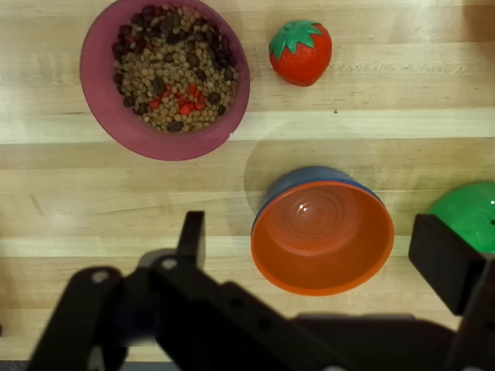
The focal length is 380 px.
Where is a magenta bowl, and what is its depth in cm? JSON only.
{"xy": [97, 87], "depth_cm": 28.2}
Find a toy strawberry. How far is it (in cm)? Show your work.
Location: (302, 53)
Endpoints: (300, 20), (300, 86)
Span in pixels = 86 - 20 = 66 px
True span ≈ 4.5 cm
Distance = focal length × true span / span in pixels = 380 × 4.5 / 66 = 25.9 cm
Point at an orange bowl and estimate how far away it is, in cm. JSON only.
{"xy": [317, 275], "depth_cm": 35.6}
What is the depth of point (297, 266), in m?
0.364
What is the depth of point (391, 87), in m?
0.311
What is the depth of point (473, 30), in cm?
28.9
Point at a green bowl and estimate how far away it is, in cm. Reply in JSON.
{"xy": [472, 205], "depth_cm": 32.4}
